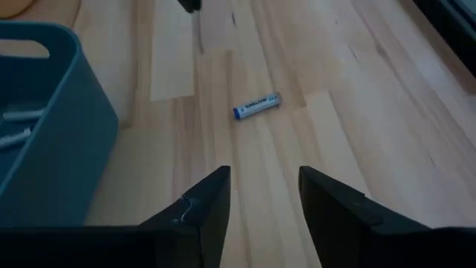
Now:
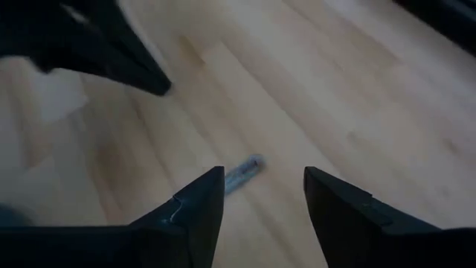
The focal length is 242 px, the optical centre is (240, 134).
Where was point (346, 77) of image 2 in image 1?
[430, 167]
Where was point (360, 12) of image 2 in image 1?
[463, 111]
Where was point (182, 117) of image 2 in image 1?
[261, 138]
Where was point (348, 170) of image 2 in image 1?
hidden
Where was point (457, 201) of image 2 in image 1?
out of view
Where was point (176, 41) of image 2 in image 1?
[277, 68]
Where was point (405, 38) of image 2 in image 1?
out of view
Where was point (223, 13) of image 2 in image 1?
[328, 60]
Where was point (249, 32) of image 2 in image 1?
[347, 87]
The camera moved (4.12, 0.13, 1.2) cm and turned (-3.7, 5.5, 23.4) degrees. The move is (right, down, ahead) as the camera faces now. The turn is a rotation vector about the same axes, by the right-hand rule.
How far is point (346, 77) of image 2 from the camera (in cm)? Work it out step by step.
Same point in image 1: (430, 167)
Lens distortion: small
Corrected for the turn = (430, 167) rotated by (3.7, -5.5, -23.4) degrees = (391, 81)
Parallax in x = 391 - 346 = 45 px
Pixels from centre = 391 - 240 = 151 px
Depth = (focal length * move right - pixels from centre * move ahead) / parallax = (242 * 4.12 - 151 * 1.2) / 45 = (997.04 - 181.2) / 45 = 815.84 / 45 = 18.1 cm
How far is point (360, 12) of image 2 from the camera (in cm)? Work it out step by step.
Same point in image 1: (463, 111)
Lens distortion: small
Corrected for the turn = (463, 111) rotated by (3.7, -5.5, -23.4) degrees = (399, 20)
Parallax in x = 399 - 360 = 39 px
Pixels from centre = 399 - 240 = 159 px
Depth = (focal length * move right - pixels from centre * move ahead) / parallax = (242 * 4.12 - 159 * 1.2) / 39 = (997.04 - 190.8) / 39 = 806.24 / 39 = 20.7 cm
